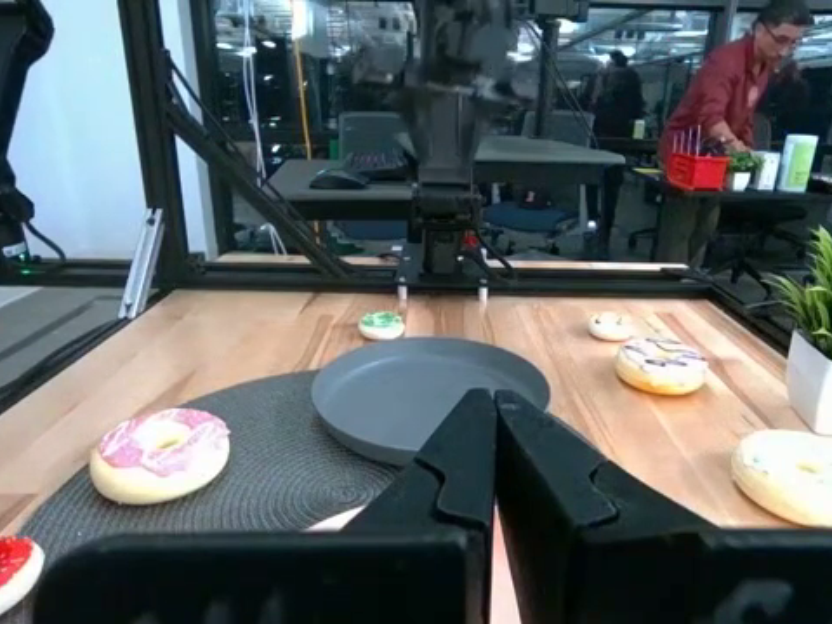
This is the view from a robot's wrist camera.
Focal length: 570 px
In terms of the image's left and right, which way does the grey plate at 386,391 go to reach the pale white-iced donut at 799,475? right
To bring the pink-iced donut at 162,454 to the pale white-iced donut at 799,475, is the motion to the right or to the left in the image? right
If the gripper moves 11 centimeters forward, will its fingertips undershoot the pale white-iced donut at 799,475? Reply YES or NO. YES
